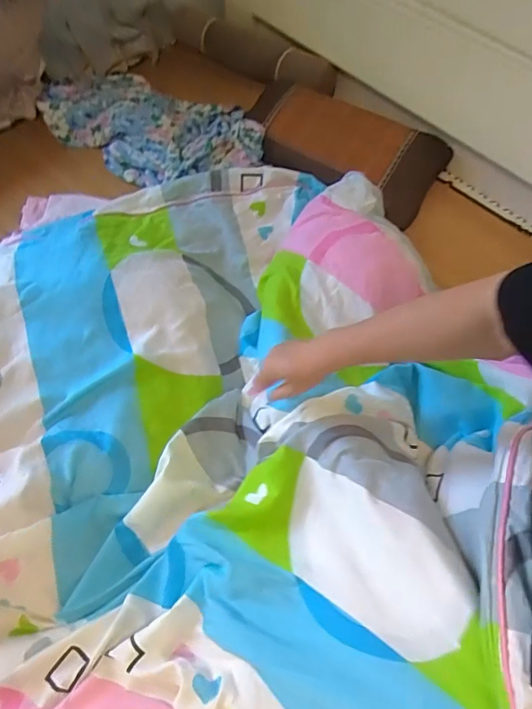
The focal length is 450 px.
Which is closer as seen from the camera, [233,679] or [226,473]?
[233,679]

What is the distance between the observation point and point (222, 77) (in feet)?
4.51

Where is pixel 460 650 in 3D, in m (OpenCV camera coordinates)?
(0.195, 0.297, 0.455)

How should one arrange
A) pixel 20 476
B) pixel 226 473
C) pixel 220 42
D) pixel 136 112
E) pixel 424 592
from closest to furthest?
pixel 424 592 → pixel 20 476 → pixel 226 473 → pixel 136 112 → pixel 220 42

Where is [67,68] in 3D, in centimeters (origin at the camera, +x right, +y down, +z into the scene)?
(-53.8, -77.5, 123.1)

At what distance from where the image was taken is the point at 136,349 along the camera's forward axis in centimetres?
74.3

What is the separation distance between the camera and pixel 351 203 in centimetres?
94.6

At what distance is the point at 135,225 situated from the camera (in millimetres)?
934

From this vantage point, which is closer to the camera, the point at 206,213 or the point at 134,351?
the point at 134,351

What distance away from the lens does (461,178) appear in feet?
3.70

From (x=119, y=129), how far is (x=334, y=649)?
3.872 ft

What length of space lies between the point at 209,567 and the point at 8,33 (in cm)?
134.1

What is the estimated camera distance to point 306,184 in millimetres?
1023

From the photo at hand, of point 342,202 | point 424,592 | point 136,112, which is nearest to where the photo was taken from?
point 424,592

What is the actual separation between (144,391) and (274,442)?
225 millimetres

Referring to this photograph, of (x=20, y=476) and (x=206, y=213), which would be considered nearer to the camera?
(x=20, y=476)

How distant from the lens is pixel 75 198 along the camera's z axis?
3.491 feet

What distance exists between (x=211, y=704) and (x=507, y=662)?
343mm

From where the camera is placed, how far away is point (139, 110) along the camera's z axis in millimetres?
1142

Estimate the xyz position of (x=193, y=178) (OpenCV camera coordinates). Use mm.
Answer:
(-162, -392, 1009)

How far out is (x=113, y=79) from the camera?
1224 mm

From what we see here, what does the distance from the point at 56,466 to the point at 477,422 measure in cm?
68.4

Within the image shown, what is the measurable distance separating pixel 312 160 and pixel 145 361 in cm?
73.5
